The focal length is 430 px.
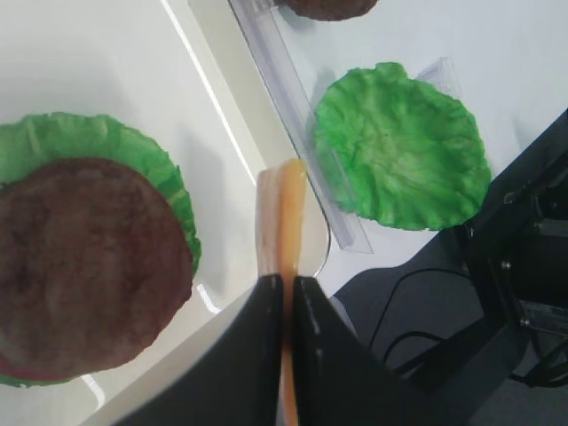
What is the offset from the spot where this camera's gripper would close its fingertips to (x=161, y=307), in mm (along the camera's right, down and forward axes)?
(-57, 24, 77)

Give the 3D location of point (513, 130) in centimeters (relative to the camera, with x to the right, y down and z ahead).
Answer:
(23.5, -6.5, 45.2)

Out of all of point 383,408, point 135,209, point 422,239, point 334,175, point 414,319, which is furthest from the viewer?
point 414,319

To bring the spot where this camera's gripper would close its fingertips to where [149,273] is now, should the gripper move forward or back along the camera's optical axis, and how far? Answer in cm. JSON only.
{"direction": "forward", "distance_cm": 7.3}

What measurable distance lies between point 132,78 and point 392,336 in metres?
0.584

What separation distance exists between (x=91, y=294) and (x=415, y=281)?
1.969ft

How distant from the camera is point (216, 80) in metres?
0.256

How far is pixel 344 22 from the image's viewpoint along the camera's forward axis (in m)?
0.314

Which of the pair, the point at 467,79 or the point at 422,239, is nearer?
the point at 422,239

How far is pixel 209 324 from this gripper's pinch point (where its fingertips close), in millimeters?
155

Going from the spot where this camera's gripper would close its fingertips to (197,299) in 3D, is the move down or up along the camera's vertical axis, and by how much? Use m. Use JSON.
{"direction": "down", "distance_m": 0.034}

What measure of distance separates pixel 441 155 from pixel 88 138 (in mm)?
190

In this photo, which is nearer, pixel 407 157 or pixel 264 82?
pixel 264 82

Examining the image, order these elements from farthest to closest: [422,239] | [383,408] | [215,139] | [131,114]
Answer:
[422,239], [215,139], [131,114], [383,408]

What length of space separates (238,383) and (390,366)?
2.238ft

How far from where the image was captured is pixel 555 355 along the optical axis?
0.440 metres

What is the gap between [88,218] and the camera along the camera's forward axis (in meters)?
0.181

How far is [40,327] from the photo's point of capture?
0.560 feet

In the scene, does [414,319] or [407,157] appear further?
[414,319]

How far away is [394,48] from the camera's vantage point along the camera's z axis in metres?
0.344

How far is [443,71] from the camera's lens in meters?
0.374

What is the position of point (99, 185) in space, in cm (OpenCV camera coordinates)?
(-7.7, -0.3, 18.1)

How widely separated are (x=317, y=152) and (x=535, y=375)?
14.10 inches

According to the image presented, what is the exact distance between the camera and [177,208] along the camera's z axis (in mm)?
216

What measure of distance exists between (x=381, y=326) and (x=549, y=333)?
26.8 cm

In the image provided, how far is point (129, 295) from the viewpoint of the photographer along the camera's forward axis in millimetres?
190

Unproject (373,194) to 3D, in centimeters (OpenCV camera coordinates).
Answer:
(6.2, 0.1, 30.8)
